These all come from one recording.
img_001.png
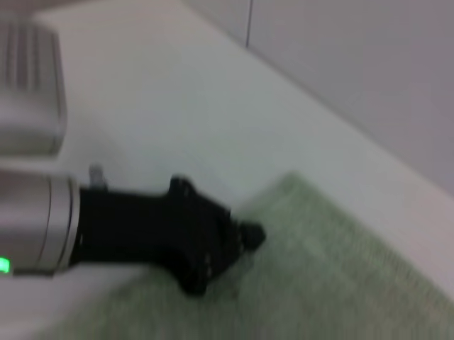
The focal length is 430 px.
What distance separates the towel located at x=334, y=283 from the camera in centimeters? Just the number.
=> 32.6
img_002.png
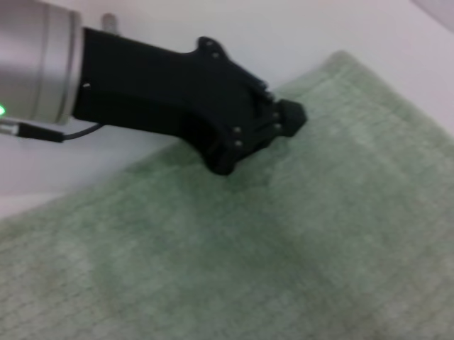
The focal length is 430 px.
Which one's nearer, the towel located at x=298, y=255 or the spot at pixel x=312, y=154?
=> towel located at x=298, y=255
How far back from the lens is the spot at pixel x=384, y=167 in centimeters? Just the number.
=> 28.8
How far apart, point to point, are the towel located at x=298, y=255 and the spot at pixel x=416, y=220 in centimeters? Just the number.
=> 8.0
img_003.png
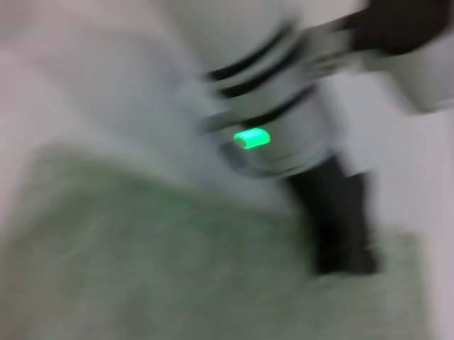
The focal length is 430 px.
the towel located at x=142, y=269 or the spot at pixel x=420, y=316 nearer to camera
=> towel located at x=142, y=269
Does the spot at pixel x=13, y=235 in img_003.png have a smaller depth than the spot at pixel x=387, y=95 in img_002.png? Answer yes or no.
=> yes
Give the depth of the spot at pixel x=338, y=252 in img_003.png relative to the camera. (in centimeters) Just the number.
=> 32.4
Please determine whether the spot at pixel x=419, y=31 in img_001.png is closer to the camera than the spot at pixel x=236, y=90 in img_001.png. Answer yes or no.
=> yes
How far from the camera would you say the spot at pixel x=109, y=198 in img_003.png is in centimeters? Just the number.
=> 28.6
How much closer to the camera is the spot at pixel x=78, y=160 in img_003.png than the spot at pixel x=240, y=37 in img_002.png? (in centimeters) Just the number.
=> 6.9
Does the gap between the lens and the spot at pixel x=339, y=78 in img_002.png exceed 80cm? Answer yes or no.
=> no
